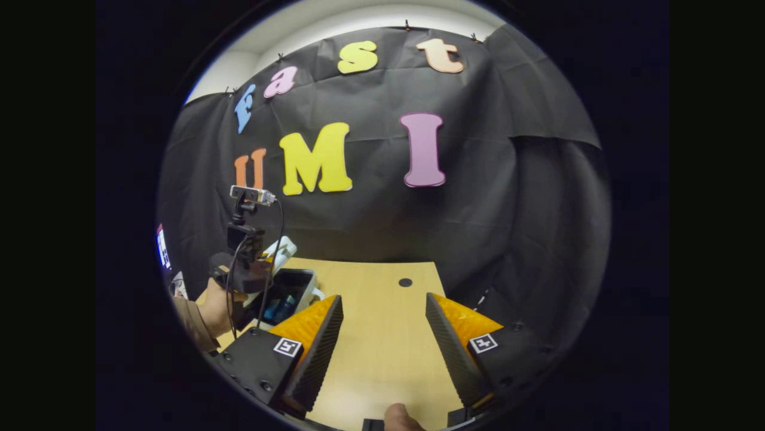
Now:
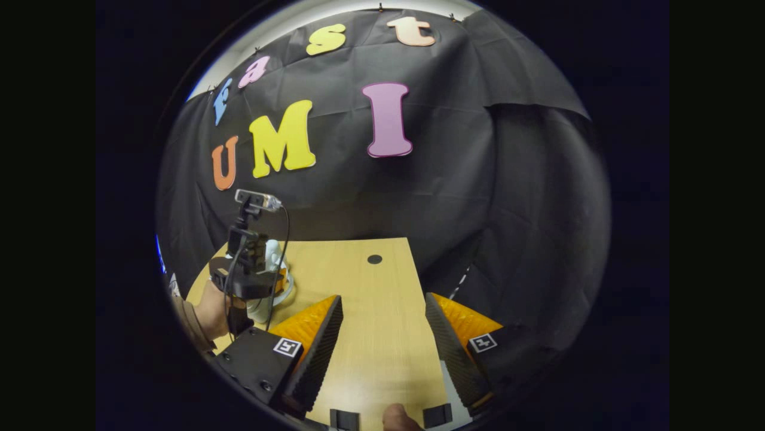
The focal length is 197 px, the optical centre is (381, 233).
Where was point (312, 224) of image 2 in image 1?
[345, 246]
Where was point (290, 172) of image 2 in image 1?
[324, 194]
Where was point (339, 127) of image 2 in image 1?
[377, 154]
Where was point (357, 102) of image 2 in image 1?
[394, 130]
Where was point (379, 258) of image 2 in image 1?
[409, 282]
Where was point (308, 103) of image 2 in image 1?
[345, 126]
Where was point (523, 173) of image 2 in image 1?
[544, 202]
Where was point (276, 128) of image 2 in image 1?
[310, 148]
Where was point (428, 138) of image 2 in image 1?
[459, 169]
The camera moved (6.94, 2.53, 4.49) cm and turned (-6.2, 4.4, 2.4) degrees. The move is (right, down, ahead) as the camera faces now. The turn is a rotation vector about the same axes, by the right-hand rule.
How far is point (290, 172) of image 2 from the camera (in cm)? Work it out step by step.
Same point in image 1: (324, 194)
Lens distortion: too large to triangulate
Depth by eye ≈ 69.7 cm
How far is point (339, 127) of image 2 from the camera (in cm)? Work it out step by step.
Same point in image 1: (377, 154)
Lens distortion: too large to triangulate
Depth by eye ≈ 61.6 cm
